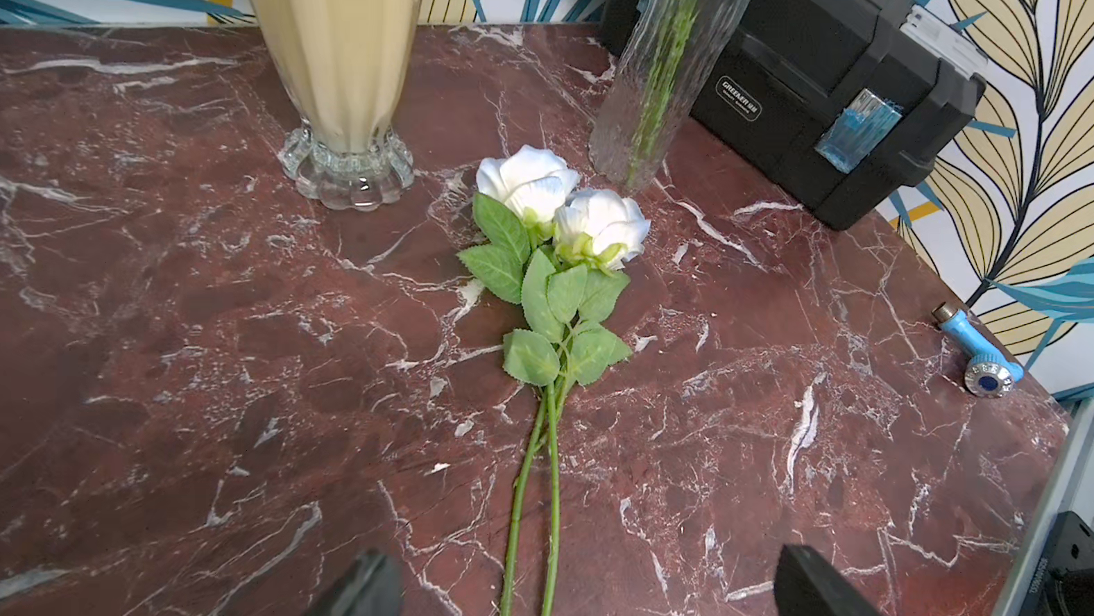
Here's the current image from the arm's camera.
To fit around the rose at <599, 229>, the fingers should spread 7 centimetres.
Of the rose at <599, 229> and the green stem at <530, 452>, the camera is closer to the green stem.
